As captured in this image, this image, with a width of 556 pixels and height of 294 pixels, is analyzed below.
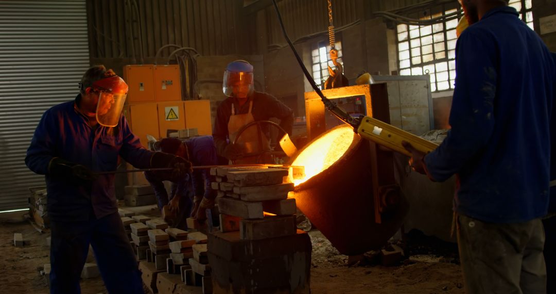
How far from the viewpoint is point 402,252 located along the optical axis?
5.06 m

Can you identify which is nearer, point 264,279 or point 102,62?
point 264,279

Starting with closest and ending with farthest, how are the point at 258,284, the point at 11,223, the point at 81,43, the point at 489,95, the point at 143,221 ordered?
the point at 489,95
the point at 258,284
the point at 143,221
the point at 11,223
the point at 81,43

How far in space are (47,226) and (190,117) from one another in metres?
3.51

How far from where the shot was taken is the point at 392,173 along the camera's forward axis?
3482mm

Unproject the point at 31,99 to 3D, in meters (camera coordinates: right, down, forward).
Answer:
(-5.59, -1.07, 11.58)

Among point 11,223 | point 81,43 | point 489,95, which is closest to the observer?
point 489,95

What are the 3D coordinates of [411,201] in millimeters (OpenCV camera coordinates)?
(1480, 604, 5680)

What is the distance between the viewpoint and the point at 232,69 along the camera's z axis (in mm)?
5082

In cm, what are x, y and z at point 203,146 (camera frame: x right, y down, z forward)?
(-85, -1, 579)

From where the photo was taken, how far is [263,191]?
3.15m

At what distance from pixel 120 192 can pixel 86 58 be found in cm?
328

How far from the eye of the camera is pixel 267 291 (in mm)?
3145

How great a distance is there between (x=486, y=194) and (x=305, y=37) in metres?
11.5

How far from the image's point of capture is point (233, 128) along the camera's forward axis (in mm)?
5102

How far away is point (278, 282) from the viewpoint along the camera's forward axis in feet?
10.4

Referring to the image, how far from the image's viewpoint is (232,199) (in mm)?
3363

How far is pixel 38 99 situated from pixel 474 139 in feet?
38.0

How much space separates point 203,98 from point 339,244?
10.8 meters

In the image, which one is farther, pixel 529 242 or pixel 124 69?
pixel 124 69

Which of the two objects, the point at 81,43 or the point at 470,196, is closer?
the point at 470,196

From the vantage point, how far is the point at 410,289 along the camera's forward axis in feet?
13.4

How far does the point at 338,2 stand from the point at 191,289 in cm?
981
